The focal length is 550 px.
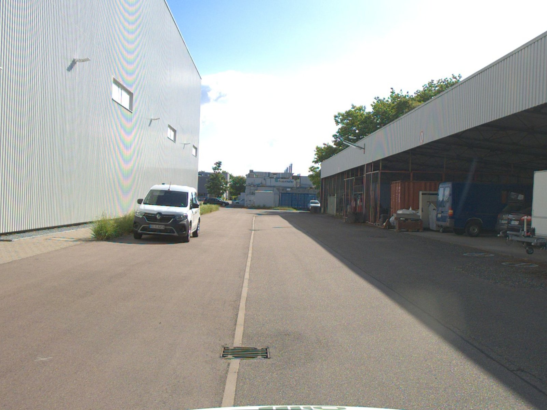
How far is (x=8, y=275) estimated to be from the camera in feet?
30.8

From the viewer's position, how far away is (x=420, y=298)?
867 cm

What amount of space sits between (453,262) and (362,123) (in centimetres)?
5850

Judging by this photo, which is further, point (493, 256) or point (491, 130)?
point (491, 130)

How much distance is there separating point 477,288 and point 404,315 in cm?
279

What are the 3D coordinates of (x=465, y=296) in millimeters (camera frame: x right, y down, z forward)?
(3076, 1393, 8875)

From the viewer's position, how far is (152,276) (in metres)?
10.5

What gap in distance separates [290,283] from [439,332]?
417 centimetres

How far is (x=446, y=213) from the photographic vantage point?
2444 centimetres

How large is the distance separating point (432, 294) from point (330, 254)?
6575mm

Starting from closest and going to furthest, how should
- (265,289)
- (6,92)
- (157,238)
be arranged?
(265,289)
(6,92)
(157,238)

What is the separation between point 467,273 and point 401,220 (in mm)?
15979

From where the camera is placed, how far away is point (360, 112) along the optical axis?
72.5 m

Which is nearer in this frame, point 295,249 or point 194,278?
point 194,278

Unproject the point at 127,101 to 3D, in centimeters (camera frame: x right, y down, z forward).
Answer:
(-778, -522, 2930)

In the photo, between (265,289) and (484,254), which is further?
(484,254)

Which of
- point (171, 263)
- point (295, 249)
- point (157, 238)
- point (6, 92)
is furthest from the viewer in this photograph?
point (157, 238)

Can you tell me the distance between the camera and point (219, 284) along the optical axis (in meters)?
10.1

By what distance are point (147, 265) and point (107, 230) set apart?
533 cm

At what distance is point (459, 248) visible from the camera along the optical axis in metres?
17.4

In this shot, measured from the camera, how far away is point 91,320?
6718 mm

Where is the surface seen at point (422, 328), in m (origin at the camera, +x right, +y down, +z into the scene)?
(1.79, 1.42, 6.65)

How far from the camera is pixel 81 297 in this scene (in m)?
8.04
